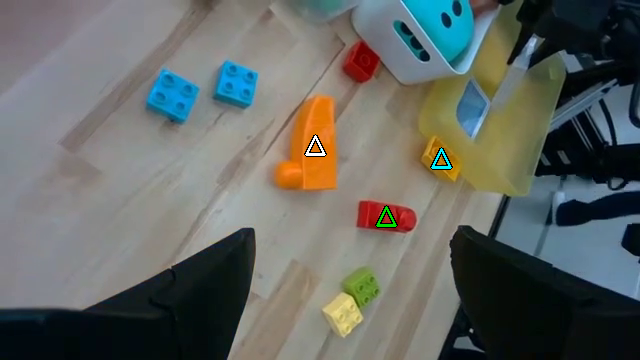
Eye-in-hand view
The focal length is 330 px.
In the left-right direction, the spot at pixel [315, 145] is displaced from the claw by 2 cm left.
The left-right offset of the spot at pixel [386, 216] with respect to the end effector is 6 cm right.
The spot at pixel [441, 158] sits 35 cm from the gripper's fingertips.
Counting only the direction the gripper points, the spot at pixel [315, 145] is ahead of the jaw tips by 21 cm.
